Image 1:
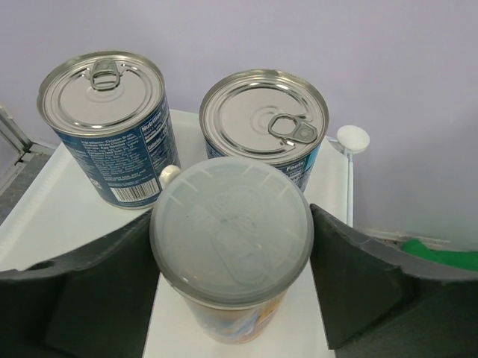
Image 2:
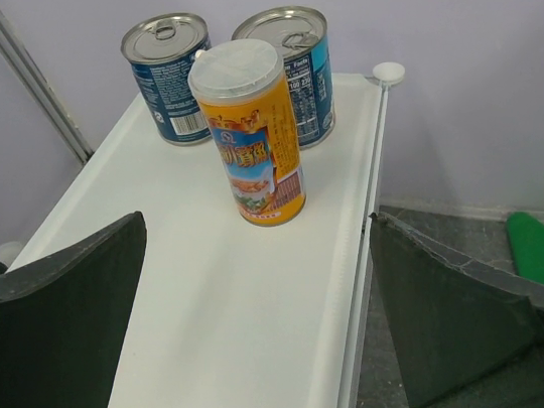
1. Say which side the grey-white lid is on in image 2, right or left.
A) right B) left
B) left
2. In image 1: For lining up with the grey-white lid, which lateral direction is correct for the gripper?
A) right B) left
B) left
